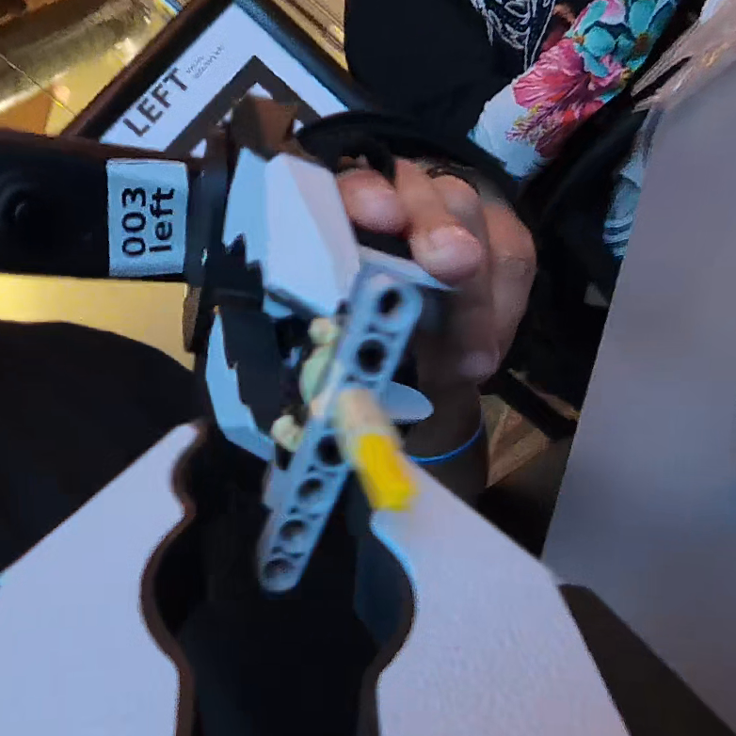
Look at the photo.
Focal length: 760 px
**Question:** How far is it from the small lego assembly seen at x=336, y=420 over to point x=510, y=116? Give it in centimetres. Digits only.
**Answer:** 94.4

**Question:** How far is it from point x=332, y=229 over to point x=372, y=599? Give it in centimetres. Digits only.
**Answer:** 9.0

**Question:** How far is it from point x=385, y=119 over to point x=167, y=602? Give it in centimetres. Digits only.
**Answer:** 24.1

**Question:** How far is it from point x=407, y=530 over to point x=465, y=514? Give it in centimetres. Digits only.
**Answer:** 0.9

